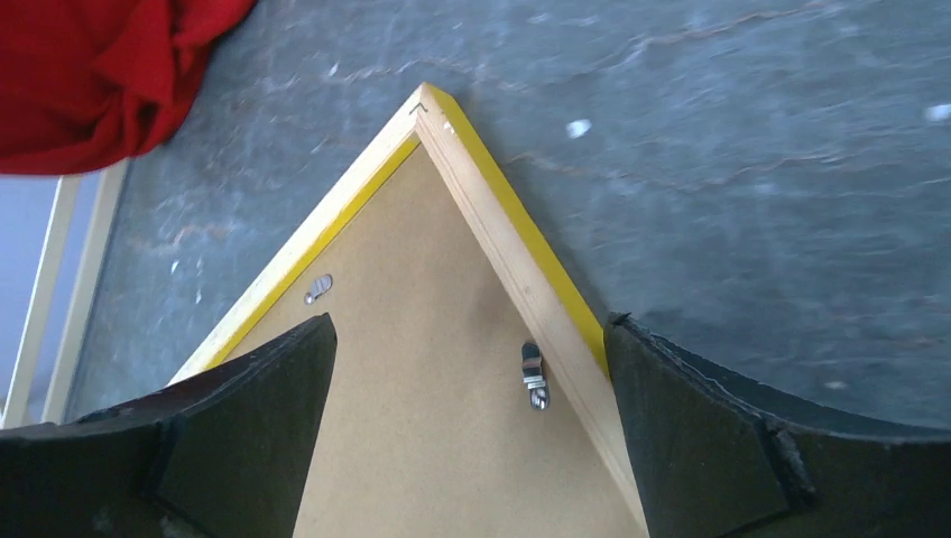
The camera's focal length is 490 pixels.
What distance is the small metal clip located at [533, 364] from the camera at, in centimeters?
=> 17.2 centimetres.
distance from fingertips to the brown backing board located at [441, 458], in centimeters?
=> 7.8 centimetres.
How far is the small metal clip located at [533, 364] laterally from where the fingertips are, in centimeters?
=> 2.3 centimetres right.
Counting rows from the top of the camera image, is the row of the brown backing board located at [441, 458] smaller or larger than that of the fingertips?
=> Larger.
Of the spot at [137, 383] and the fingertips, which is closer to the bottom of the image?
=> The spot at [137, 383].
